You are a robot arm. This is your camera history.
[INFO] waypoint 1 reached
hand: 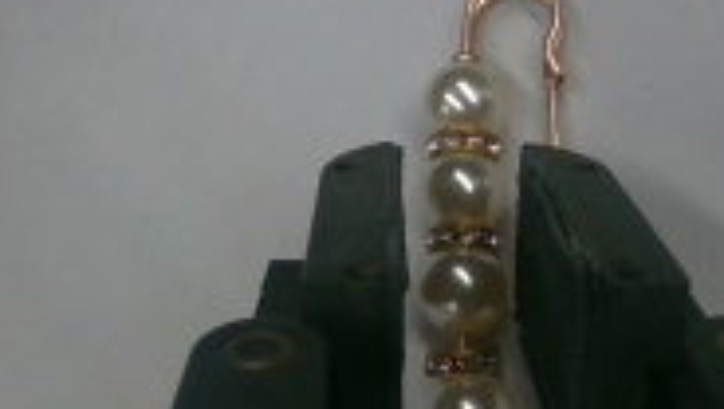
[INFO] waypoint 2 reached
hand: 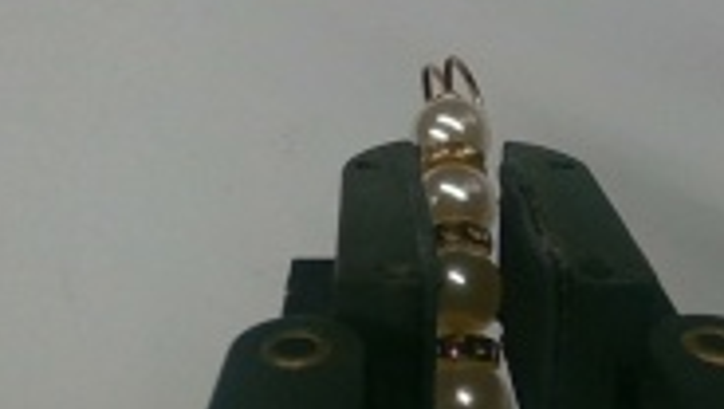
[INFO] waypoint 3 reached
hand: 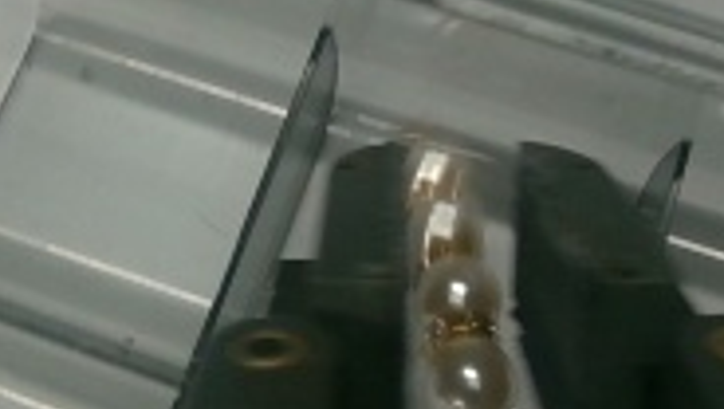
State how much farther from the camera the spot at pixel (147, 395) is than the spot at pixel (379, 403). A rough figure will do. Approximately 72 millimetres.
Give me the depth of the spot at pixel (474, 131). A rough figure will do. Approximately 147 millimetres.
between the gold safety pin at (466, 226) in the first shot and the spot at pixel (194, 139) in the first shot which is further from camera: The spot at pixel (194, 139) in the first shot.
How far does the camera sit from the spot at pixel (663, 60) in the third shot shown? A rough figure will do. Approximately 113 millimetres.
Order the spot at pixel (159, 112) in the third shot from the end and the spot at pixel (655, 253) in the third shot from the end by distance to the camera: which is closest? The spot at pixel (655, 253) in the third shot from the end.
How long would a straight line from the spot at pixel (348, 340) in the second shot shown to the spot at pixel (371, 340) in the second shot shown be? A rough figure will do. Approximately 5 millimetres.
